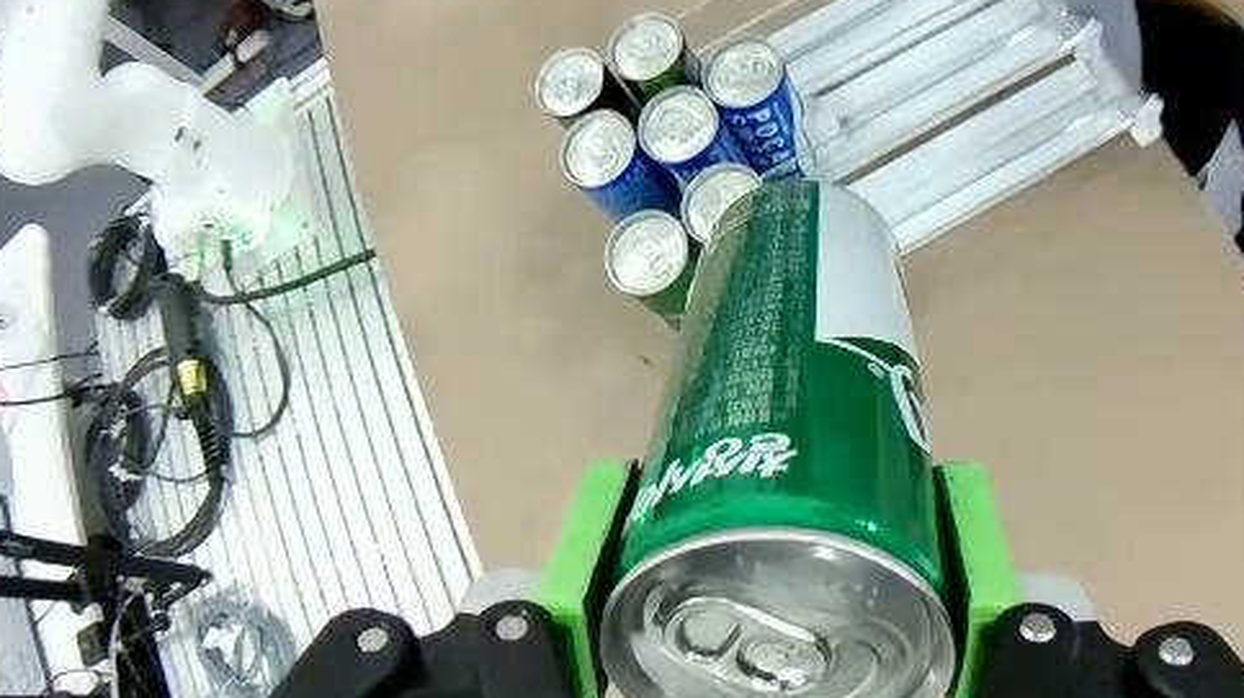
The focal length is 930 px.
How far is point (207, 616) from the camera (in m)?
0.828
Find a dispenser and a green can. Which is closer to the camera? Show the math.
Dispenser: at (972, 75), depth ≈ 67.6 cm
Green can: at (784, 413), depth ≈ 12.5 cm
Comparison: 12.5 < 67.6
Closer to the camera: green can
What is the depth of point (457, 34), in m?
0.818
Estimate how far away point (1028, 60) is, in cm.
66.8
